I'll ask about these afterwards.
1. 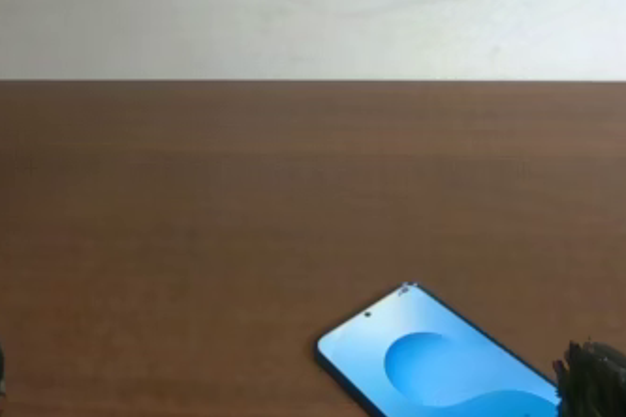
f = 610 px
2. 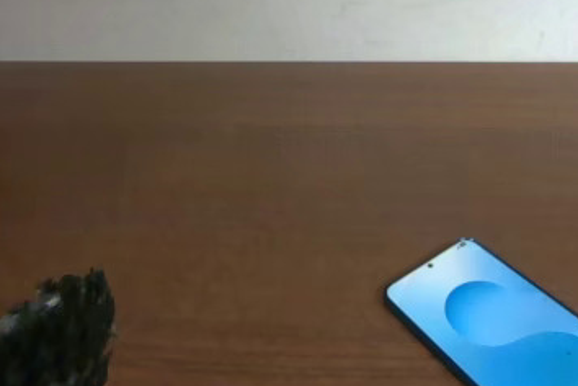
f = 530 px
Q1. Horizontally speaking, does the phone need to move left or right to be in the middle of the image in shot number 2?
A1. left

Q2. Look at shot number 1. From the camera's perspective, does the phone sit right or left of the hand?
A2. right

